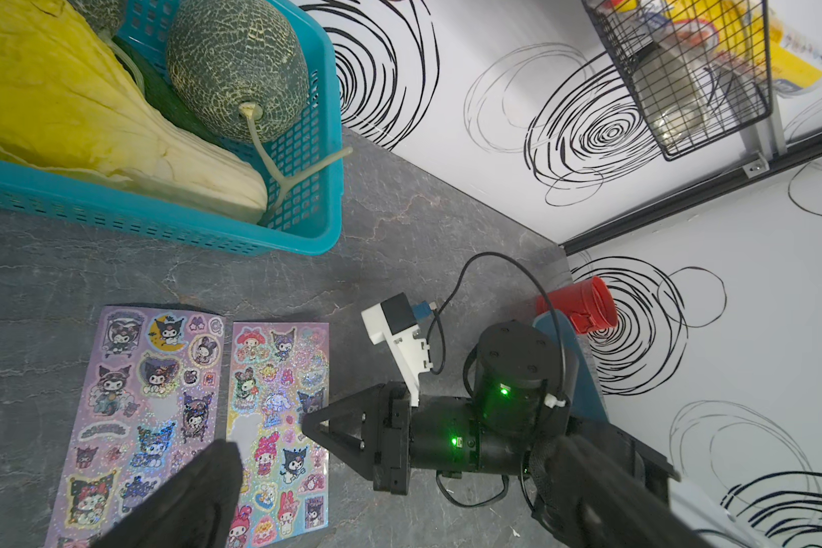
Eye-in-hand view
Input: Should the end effector go left or right so it's aligned with the sticker sheet at (279,353)?
Output: Left, as far as I can tell.
Input: In gripper-forward terms, how far away is the sticker sheet at (279,353) from the tips? No need to be exact.
Output: I'd say 19cm.
